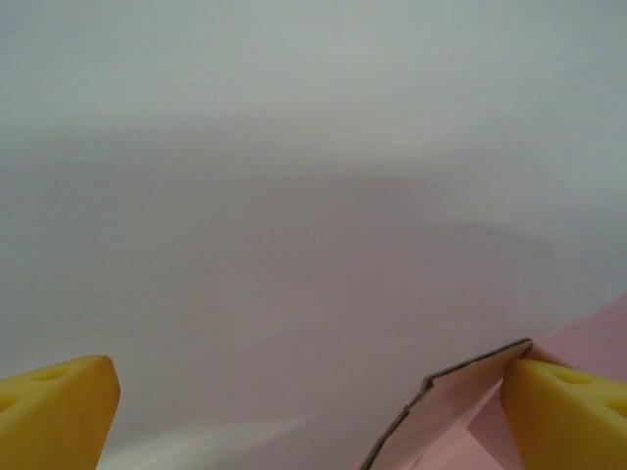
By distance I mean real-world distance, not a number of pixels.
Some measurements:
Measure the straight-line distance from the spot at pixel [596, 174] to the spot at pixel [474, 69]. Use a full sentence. Going straight from the spot at pixel [596, 174] to the spot at pixel [474, 69] covers 16.2 cm.
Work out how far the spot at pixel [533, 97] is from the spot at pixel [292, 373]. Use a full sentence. A straight line from the spot at pixel [533, 97] to the spot at pixel [292, 373] would be 32.8 cm long.
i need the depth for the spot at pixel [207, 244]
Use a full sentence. The camera sees the spot at pixel [207, 244] at a depth of 18.8 cm.
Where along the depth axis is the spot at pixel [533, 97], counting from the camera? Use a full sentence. From the look of it, the spot at pixel [533, 97] is 34.7 cm from the camera.
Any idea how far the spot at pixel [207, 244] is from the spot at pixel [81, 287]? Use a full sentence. The distance from the spot at pixel [207, 244] to the spot at pixel [81, 287] is 5.6 cm.
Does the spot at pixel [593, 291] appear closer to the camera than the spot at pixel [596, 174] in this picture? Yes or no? yes
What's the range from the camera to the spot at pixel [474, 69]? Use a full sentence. The distance between the lens and the spot at pixel [474, 69] is 32.0 cm.
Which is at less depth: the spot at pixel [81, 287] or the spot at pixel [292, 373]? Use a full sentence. Between the spot at pixel [292, 373] and the spot at pixel [81, 287], the nearer to the camera turns out to be the spot at pixel [81, 287].
